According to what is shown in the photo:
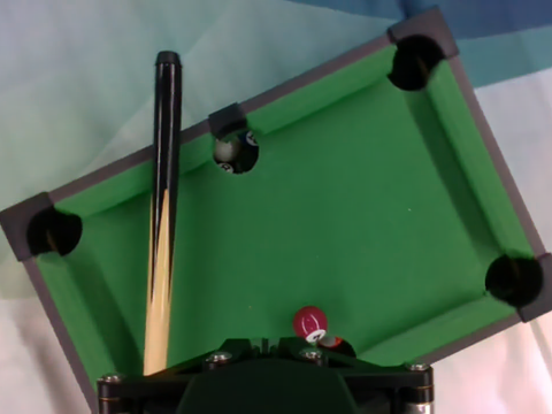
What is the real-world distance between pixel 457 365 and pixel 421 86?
0.234 metres

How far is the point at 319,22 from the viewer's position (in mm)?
444

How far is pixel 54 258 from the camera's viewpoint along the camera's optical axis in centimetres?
38.3

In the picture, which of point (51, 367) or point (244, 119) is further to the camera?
point (51, 367)

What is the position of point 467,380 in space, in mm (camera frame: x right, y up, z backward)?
(163, -147, -444)

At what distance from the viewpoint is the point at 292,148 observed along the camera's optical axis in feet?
1.277

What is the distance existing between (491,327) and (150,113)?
316 millimetres

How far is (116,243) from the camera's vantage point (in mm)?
387

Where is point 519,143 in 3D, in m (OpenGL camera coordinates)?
(0.206, 0.054, -0.447)

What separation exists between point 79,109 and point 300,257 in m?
0.226

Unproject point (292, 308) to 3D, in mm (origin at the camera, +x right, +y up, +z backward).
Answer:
(12, -76, -387)

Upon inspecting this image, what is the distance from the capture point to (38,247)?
379 millimetres

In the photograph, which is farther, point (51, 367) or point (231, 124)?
point (51, 367)

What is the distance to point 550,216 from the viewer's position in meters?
0.447

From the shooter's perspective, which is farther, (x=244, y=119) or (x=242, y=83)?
(x=242, y=83)

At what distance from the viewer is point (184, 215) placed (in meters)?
0.389

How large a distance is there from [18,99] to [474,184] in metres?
0.373

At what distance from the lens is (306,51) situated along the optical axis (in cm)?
44.4

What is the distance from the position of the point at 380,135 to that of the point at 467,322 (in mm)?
149

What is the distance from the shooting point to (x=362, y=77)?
1.227 ft

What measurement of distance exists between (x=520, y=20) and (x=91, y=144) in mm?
379
